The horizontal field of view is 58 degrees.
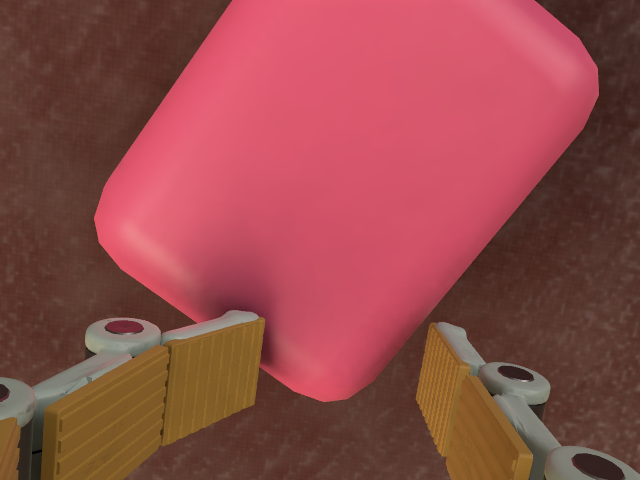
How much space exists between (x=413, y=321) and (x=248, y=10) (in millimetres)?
122

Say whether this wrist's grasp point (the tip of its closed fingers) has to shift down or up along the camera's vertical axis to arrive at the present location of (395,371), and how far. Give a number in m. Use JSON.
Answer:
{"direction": "down", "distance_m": 0.031}

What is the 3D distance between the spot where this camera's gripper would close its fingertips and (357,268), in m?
0.039

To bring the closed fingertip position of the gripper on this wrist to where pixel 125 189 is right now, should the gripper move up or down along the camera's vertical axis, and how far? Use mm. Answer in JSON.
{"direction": "up", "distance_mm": 63}

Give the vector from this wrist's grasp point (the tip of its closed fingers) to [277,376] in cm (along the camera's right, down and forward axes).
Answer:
(-1.3, 0.7, 1.8)

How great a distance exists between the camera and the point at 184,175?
7.61 inches

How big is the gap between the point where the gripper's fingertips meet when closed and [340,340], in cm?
1.5

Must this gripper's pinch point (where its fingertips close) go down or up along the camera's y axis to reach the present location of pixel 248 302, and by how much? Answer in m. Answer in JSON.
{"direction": "up", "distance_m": 0.023}

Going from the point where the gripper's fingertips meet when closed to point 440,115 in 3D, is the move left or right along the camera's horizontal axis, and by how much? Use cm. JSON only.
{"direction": "right", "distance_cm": 4.3}

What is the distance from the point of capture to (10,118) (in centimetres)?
30.7

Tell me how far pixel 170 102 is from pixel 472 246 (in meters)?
0.117

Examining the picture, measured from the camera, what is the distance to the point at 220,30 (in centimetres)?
19.4

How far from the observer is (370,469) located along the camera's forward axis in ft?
1.133

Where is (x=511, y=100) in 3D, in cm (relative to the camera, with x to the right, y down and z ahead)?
(6.3, -4.6, 18.9)

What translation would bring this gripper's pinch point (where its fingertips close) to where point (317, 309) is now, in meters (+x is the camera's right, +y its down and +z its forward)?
(0.003, -0.021, 0.002)

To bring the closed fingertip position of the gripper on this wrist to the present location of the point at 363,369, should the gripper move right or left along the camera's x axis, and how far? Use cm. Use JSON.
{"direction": "right", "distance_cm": 1.9}

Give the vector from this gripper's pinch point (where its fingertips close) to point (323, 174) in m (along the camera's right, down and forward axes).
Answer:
(0.005, -0.067, -0.007)

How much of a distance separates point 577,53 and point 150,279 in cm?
16.7

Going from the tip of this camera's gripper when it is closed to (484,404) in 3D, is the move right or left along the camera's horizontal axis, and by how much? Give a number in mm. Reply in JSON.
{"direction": "right", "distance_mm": 48}

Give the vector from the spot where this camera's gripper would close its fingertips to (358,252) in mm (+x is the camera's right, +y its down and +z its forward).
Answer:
(17, -41, -2)
